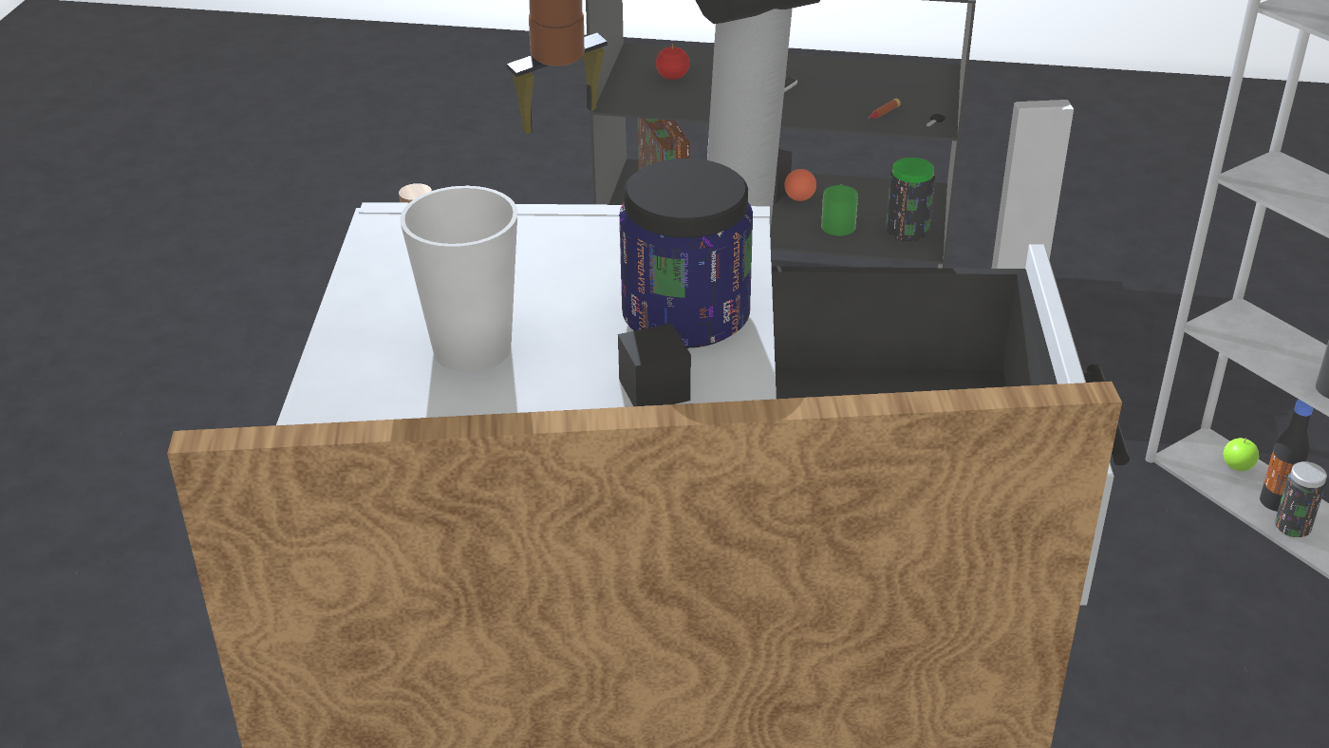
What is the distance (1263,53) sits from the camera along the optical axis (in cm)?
433.6

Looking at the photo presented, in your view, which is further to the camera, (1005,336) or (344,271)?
(1005,336)

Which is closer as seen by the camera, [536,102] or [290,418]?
[290,418]

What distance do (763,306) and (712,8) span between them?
0.385m

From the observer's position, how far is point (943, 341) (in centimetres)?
124.4

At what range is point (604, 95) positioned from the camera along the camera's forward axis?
3.119 metres

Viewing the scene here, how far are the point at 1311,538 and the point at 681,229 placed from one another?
2.236m

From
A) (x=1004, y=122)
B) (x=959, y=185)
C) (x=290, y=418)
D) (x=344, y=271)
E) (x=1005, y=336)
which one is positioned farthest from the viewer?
(x=1004, y=122)

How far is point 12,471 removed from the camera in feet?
10.078

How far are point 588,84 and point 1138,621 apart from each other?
1420 millimetres

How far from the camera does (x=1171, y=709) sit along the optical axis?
2565mm

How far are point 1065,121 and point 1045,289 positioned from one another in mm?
1913

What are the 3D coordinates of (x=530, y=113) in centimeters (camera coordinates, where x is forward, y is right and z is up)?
(193.2, -16.4, 31.8)

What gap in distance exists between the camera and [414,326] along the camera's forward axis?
1090mm

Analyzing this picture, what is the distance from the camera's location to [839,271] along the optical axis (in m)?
1.210

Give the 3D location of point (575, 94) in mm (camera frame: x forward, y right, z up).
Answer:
(4339, -243, 767)

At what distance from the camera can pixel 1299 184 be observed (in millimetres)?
2671
